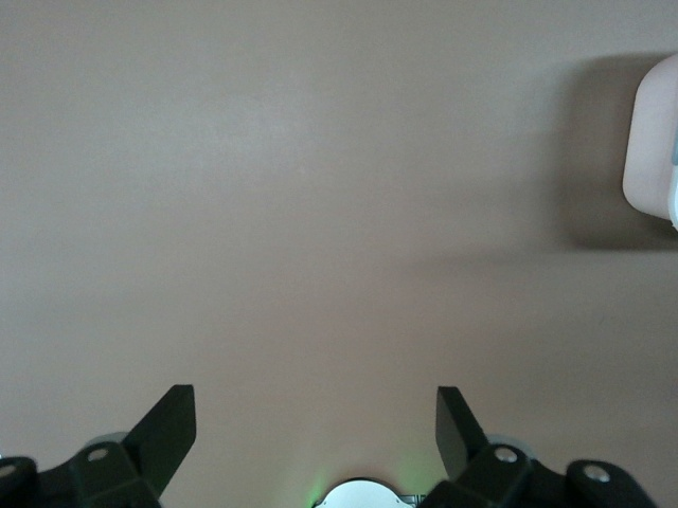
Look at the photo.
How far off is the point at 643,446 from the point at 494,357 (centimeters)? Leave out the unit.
28

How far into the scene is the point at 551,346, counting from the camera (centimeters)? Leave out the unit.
61

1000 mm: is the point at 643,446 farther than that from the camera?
No.

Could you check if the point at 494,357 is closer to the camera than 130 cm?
Yes.

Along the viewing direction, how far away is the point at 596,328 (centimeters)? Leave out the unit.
60

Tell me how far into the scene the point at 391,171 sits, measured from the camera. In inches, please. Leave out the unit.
22

